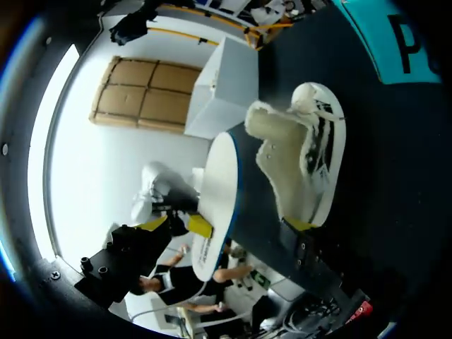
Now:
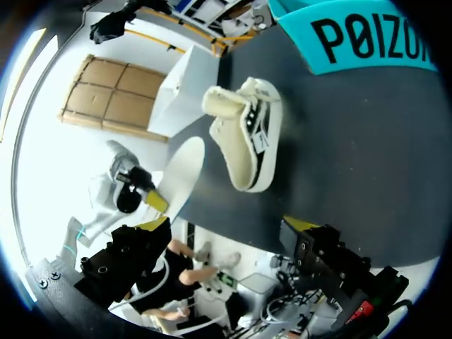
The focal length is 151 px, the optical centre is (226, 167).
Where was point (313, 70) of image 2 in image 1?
[382, 79]
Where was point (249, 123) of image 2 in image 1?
[311, 160]
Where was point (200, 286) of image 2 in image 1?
[232, 283]
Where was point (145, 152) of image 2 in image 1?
[185, 150]
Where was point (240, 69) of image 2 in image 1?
[287, 66]
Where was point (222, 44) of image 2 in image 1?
[255, 33]
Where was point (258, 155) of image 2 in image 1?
[317, 196]
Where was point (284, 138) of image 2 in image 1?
[346, 169]
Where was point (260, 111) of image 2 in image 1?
[323, 136]
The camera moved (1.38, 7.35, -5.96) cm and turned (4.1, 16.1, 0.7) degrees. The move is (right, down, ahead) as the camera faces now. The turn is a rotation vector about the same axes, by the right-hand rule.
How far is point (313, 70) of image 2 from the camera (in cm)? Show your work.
In image 1: (382, 79)
Lens distortion: too large to triangulate
Estimated depth ~ 22.0 cm
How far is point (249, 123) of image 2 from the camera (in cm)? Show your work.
In image 1: (311, 160)
Lens distortion: too large to triangulate
Estimated depth ~ 23.4 cm
